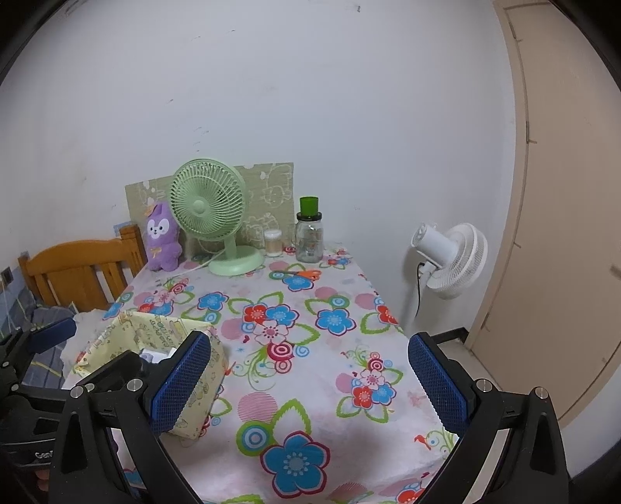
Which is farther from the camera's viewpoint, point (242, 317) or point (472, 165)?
point (472, 165)

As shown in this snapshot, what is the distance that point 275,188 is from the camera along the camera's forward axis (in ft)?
2.388

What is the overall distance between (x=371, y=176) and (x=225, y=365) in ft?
2.319

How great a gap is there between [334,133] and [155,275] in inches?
28.46

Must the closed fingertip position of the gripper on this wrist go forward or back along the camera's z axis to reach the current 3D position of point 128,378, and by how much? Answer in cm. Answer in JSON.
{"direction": "back", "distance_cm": 2.9}

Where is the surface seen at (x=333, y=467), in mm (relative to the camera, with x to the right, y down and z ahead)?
(30, 246, 213)

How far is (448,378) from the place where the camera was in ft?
0.235

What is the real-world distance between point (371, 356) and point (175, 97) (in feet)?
2.876

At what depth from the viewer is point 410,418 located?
0.267 meters

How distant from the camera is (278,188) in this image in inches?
28.70

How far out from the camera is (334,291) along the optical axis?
0.566 metres

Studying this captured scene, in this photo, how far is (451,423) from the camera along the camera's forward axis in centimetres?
6.2

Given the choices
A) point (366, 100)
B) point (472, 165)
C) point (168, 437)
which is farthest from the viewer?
point (472, 165)

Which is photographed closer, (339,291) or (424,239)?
(339,291)

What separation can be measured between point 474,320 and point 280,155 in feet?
4.471

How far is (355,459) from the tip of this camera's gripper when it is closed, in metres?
0.232

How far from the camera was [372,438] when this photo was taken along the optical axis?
0.247 metres

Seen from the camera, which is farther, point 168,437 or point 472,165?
point 472,165

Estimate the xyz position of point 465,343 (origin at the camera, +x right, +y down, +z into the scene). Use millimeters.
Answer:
(992, 492, 1222)

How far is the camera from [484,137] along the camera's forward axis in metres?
0.706

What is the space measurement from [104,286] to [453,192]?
1511mm

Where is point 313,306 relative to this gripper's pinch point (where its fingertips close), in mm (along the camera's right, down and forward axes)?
(8, 53, 386)

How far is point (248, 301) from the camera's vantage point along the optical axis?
20.97 inches

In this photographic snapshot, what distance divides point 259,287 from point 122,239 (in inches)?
21.97

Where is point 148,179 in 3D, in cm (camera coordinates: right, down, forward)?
(-53.6, -28.9, 62.8)

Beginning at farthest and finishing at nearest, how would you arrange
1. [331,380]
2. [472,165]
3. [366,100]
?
[472,165] > [366,100] > [331,380]

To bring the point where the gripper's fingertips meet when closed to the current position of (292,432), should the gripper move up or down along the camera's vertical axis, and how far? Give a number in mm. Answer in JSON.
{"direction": "down", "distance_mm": 185}
